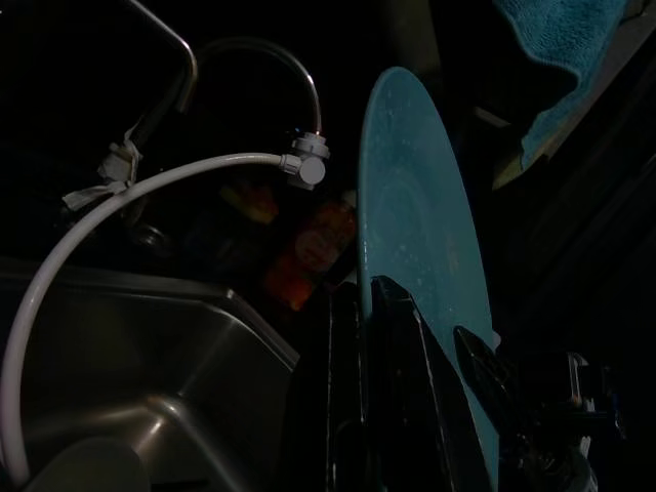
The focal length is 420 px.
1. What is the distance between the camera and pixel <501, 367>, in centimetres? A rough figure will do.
24 centimetres
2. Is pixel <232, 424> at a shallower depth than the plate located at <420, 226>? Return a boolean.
False
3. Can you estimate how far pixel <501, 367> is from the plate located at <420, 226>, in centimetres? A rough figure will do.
10 centimetres
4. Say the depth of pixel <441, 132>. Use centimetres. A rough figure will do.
21 centimetres
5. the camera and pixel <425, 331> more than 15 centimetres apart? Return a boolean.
False
